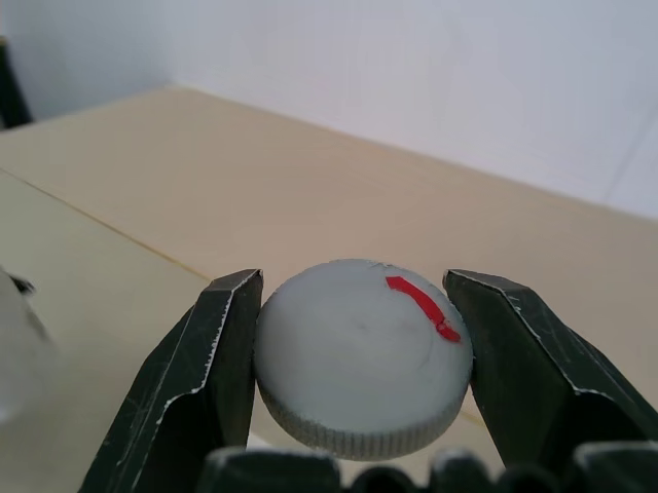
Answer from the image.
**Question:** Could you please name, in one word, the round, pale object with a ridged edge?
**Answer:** Cap

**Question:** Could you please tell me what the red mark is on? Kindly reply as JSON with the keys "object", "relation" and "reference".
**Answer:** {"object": "red mark", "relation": "on", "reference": "white cap"}

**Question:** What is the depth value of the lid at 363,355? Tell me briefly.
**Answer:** Around 7.7 centimetres.

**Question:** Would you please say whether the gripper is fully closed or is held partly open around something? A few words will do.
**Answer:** Partly open, around an object

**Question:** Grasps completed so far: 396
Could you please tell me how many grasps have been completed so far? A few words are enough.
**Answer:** 396 grasps

